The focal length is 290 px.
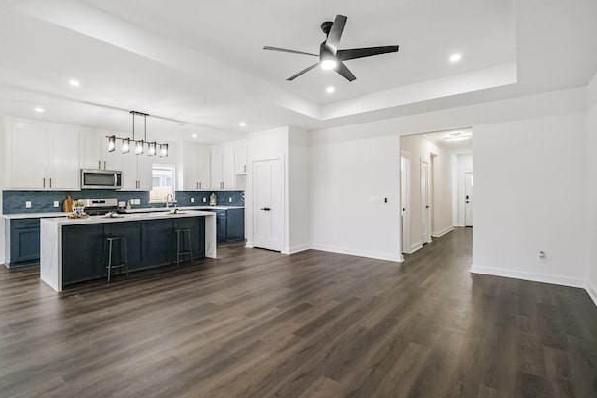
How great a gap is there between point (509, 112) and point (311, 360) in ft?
15.1

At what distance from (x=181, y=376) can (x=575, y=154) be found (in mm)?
5374

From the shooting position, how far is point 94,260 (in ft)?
14.2

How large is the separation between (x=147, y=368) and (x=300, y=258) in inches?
150

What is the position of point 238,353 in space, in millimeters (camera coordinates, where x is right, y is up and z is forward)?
(-484, -1247, 2334)

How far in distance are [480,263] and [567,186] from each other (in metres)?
1.57

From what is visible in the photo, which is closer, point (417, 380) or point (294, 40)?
point (417, 380)

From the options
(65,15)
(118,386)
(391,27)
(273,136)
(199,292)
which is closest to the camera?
(118,386)

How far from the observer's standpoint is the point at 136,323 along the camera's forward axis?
2862mm

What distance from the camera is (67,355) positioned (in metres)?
2.27

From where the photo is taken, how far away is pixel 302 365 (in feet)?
7.15

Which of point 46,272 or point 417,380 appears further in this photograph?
point 46,272

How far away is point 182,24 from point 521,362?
4310 mm

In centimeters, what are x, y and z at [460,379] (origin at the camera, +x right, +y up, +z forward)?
(112, -125, 203)

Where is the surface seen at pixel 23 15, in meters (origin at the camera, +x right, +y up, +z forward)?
(-2.28, 1.52, 2.36)

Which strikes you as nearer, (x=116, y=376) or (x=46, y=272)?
(x=116, y=376)

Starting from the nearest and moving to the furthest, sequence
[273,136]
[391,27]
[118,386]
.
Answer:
[118,386] → [391,27] → [273,136]

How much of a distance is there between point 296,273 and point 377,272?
1.33 m

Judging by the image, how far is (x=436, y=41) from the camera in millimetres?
3406

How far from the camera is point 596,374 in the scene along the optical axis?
2105mm

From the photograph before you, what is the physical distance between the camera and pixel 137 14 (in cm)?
283

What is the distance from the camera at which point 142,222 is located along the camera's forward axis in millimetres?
4914

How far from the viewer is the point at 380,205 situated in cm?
571
